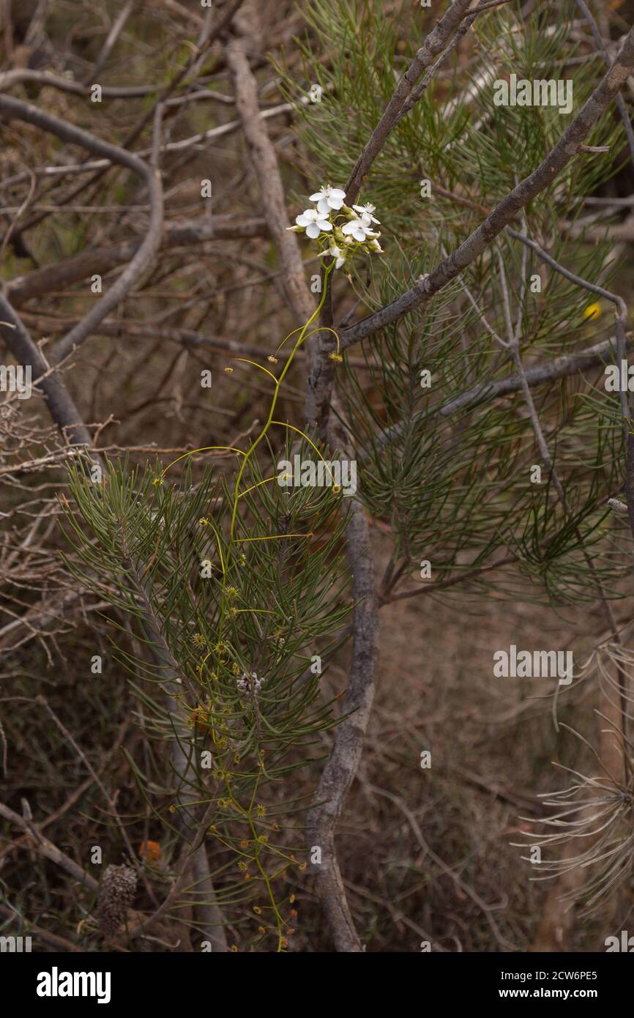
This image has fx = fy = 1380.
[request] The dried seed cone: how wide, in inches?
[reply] 1.0 inches
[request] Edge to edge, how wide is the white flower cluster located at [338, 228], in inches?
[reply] 2.0 inches
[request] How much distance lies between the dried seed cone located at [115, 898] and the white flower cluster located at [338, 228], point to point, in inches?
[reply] 20.3 inches
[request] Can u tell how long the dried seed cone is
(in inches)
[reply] 2.1 inches
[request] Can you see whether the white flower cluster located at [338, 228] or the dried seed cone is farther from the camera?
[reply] the dried seed cone
